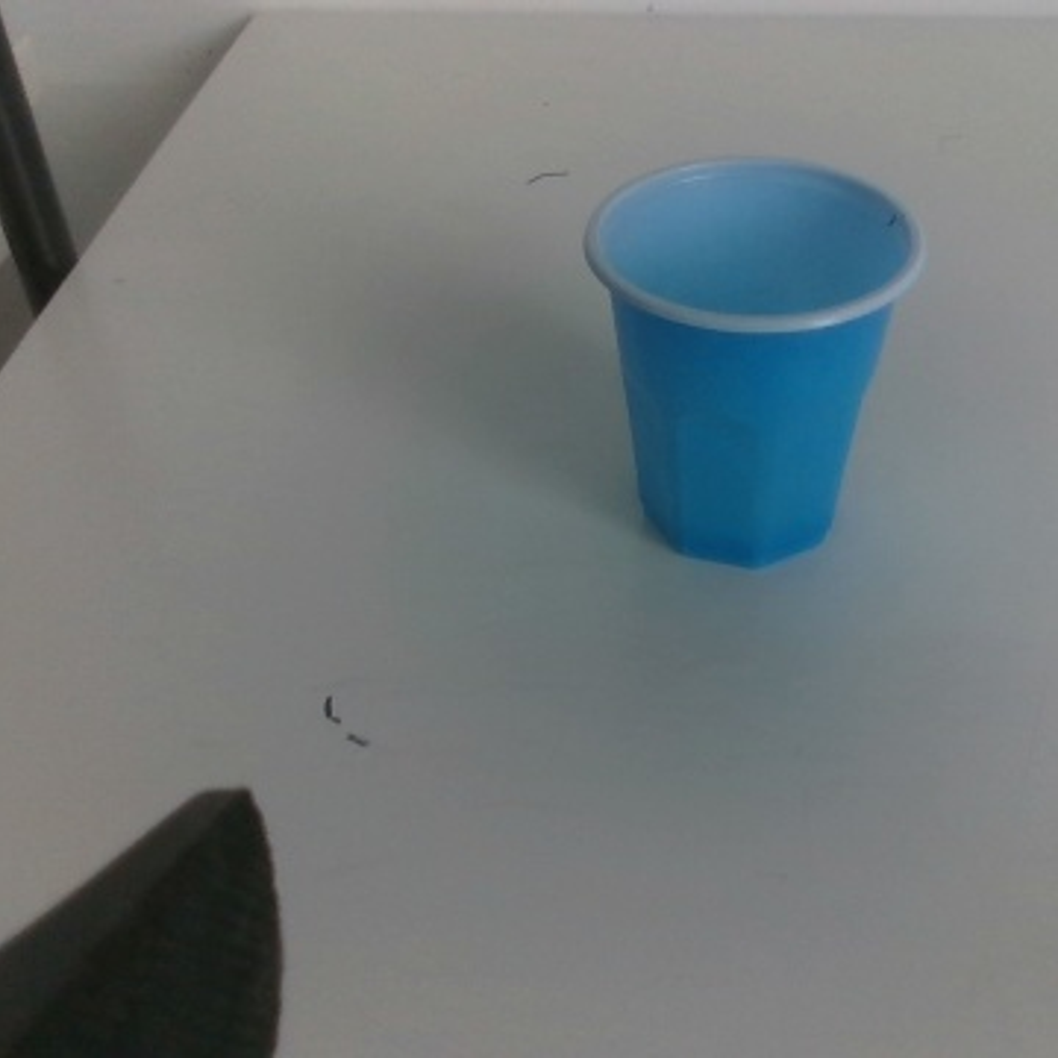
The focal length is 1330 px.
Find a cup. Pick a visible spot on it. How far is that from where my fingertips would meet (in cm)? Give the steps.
Where the fingertips would meet: pixel (702, 855), depth ≈ 11.9 cm
Cup: pixel (753, 351), depth ≈ 26.9 cm
Forward = object depth - fingertip depth = 26.9 - 11.9 = 15.0 cm
Right of the fingertips ≈ 1.5 cm
Down from the fingertips ≈ -6.6 cm
Straight-line distance = √(forward² + right² + down²) = √(15.0² + 1.5² + (-6.6)²) = 16.5 cm
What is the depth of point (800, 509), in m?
0.32
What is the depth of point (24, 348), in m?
0.40
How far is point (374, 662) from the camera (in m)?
0.30
